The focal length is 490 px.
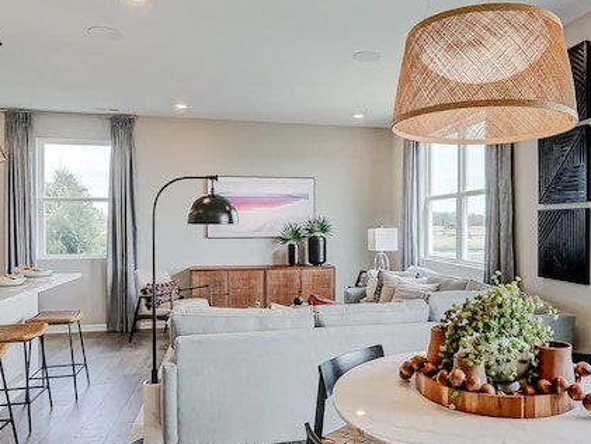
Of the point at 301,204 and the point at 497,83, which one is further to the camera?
the point at 301,204

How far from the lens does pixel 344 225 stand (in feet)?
22.9

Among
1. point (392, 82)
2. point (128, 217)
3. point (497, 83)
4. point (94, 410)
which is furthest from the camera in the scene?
point (128, 217)

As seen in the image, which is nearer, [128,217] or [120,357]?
[120,357]

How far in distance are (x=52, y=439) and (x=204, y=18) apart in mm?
2953

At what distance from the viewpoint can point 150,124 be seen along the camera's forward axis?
6461 mm

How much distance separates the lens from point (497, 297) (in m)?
1.58

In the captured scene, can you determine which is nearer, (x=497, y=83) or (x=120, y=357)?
(x=497, y=83)

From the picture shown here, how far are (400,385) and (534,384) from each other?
45cm

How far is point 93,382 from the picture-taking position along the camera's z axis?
425 cm

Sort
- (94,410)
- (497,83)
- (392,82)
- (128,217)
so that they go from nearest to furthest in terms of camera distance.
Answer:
1. (497,83)
2. (94,410)
3. (392,82)
4. (128,217)

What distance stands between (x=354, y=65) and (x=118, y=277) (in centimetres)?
389

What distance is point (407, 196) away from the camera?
619cm

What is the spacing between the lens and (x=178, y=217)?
21.3ft

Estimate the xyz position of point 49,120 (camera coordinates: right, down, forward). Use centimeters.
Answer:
(-303, -125, 626)

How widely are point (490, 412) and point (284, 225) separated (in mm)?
5371

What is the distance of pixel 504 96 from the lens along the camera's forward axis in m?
1.44

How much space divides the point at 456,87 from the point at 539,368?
0.94m

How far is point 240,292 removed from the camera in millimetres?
6205

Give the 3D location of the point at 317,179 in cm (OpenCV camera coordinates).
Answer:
(32, -59, 688)

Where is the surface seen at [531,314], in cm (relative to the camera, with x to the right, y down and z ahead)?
(81, 31, 162)

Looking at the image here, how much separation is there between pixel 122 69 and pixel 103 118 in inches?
79.0

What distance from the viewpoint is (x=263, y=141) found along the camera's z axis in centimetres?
674
